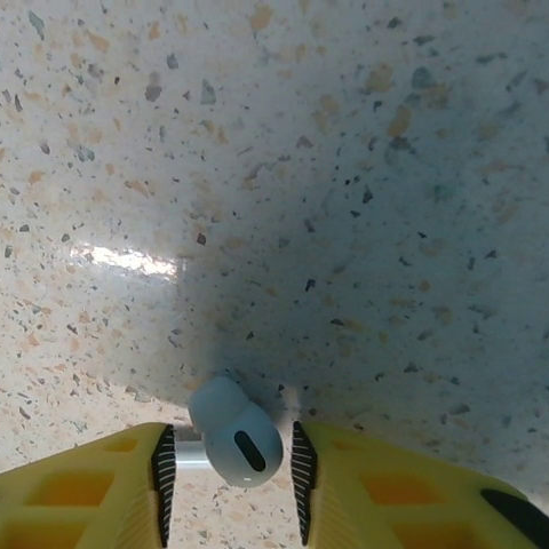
Depth to the white earbud located at column 240, row 437, please. (Unit: cm)
Answer:
Its depth is about 8.7 cm.
Judging by the image, how wide do you think the white earbud located at column 240, row 437 is? (Unit: cm)
Answer:
Looks like 1.4 cm.
Can u tell how long the white earbud located at column 240, row 437 is
(Unit: cm)
Answer:
It comes to about 2.2 cm.
